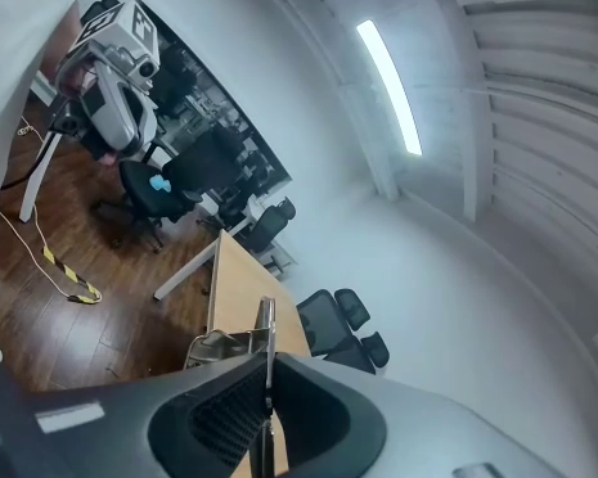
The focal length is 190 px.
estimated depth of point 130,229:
108.3cm
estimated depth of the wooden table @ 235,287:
71.8cm
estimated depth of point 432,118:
145.2cm
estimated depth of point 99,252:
76.9cm
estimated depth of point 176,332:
94.7cm
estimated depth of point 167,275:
117.3cm
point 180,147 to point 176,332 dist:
253.2cm
